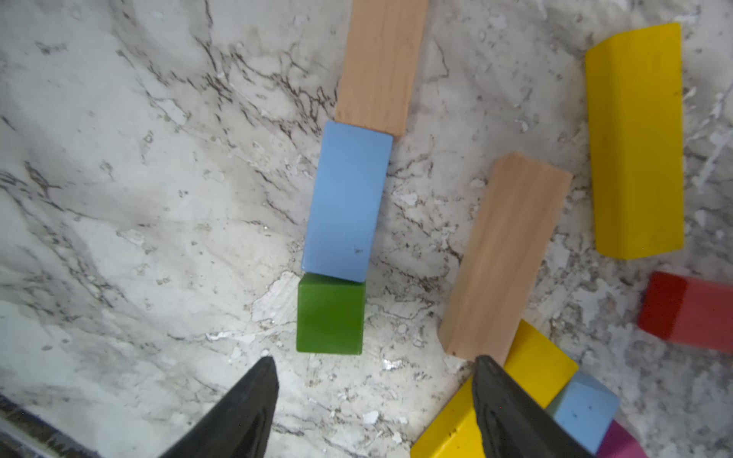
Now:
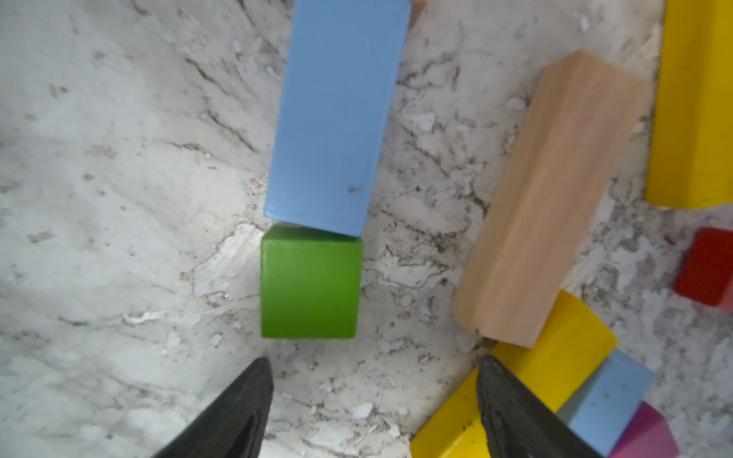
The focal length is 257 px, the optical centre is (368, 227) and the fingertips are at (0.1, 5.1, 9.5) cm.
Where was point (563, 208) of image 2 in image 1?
[514, 260]
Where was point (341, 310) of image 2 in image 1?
[351, 334]
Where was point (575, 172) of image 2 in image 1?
[520, 234]
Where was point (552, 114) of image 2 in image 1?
[498, 194]
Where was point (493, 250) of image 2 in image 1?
[462, 290]
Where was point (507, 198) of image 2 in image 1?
[471, 253]
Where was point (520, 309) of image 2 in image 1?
[488, 337]
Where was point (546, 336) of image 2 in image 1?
[512, 359]
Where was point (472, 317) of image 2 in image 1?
[450, 343]
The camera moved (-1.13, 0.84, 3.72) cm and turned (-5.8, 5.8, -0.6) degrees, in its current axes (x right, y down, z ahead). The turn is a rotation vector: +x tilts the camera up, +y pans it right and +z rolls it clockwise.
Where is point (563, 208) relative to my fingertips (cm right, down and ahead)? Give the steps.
In image 1: (514, 260)
Lens distortion: small
With the camera's turn undone = (514, 260) rotated by (5.8, -5.8, 0.6) degrees = (480, 234)
Shift in x = 480 - 563 = -83 px
Pixels from centre = 480 - 368 = 112 px
Depth = (focal length * move right - pixels from centre * move ahead) / shift = (257 * (-1.13) - 112 * 3.72) / (-83) = (-290.41 - 416.64) / (-83) = -707.05 / (-83) = 8.5 cm
Right of the camera = (x - centre x) * depth / focal length = (563 - 368) * 8.5 / 257 = 6.4 cm
Down from the camera = (y - centre y) * depth / focal length = (208 - 227) * 8.5 / 257 = -0.6 cm
From the fingertips = (right, down, depth) - fingertips = (6.4, -0.6, 8.5) - (0.1, 5.1, 9.5) = (6.3, -5.7, -1.0) cm
Would the fingertips close on that exact spot? no
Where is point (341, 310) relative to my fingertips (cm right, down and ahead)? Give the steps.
In image 1: (351, 334)
Lens distortion: small
With the camera's turn undone = (351, 334) rotated by (5.8, -5.8, 0.6) degrees = (325, 305)
Shift in x = 325 - 341 = -16 px
Pixels from centre = 325 - 368 = -43 px
Depth = (focal length * move right - pixels from centre * move ahead) / shift = (257 * (-1.13) - (-43) * 3.72) / (-16) = (-290.41 - (-159.96)) / (-16) = -130.45 / (-16) = 8.2 cm
Right of the camera = (x - centre x) * depth / focal length = (341 - 368) * 8.2 / 257 = -0.9 cm
Down from the camera = (y - centre y) * depth / focal length = (310 - 227) * 8.2 / 257 = 2.6 cm
From the fingertips = (right, down, depth) - fingertips = (-0.9, 2.6, 8.2) - (0.1, 5.1, 9.5) = (-1.0, -2.5, -1.3) cm
Would the fingertips close on that exact spot? no
